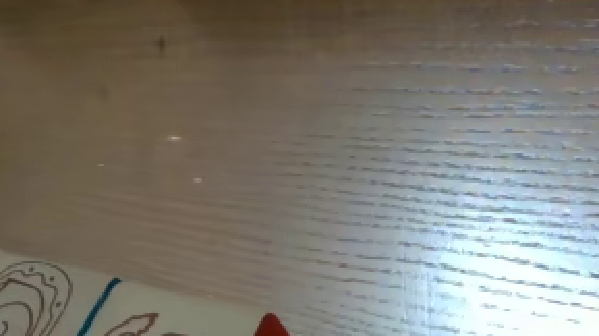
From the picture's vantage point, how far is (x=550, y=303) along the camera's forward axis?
0.197 m

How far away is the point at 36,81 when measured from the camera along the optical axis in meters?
0.280

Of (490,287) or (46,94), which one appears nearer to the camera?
(490,287)

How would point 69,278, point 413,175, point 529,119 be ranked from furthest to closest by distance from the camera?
point 413,175 → point 529,119 → point 69,278

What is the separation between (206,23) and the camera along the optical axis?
0.228 meters

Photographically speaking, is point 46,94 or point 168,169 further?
point 46,94

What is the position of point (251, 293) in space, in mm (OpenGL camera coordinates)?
(-18, -47, -253)

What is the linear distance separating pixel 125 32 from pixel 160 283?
0.336 ft

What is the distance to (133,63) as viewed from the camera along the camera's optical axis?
24.9 centimetres

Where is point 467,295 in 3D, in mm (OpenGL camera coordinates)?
(51, -39, -209)

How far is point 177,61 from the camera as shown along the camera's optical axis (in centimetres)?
23.8

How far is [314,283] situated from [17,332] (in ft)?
0.442

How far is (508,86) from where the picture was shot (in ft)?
0.606

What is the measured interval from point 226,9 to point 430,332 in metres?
0.125

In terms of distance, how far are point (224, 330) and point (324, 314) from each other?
5.51 inches

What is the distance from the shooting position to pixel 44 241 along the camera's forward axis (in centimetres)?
30.7

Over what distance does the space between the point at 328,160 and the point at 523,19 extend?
7.4 cm

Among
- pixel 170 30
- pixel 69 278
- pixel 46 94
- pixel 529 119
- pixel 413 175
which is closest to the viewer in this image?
pixel 69 278

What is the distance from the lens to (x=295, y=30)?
0.694 ft

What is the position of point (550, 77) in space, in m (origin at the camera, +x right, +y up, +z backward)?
(0.065, 0.024, -0.179)

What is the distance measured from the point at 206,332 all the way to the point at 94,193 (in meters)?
0.193

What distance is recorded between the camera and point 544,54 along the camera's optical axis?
178mm

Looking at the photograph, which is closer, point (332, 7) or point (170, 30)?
point (332, 7)
